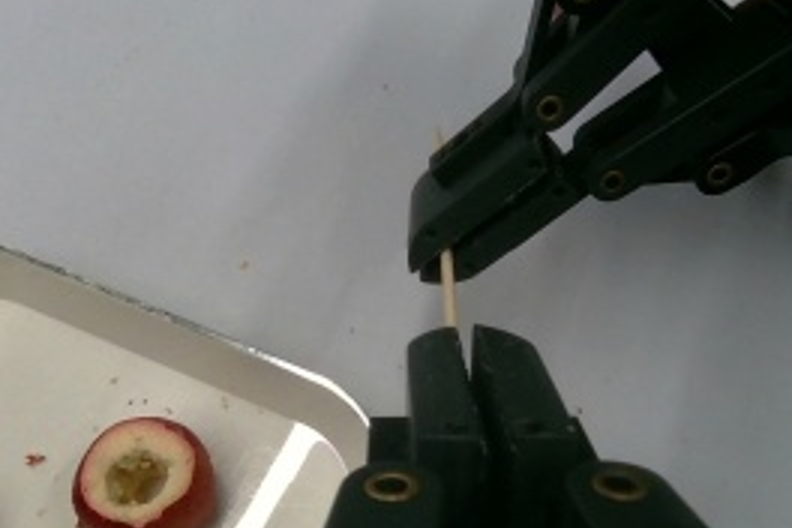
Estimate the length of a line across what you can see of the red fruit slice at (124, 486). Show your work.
True size ≈ 3.0 cm
Endpoints: (73, 486), (214, 486)
Apparent size = 214 − 73 = 141 px
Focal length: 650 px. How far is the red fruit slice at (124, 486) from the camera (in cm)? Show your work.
Depth = focal length × true size ÷ apparent size = 650 × 3.0 ÷ 141 = 13.8 cm
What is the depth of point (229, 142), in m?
0.22
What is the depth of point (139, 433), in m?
0.15
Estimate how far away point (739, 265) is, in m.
0.21
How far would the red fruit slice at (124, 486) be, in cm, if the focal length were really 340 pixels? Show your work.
Depth = focal length × true size ÷ apparent size = 340 × 3.0 ÷ 141 = 7.2 cm
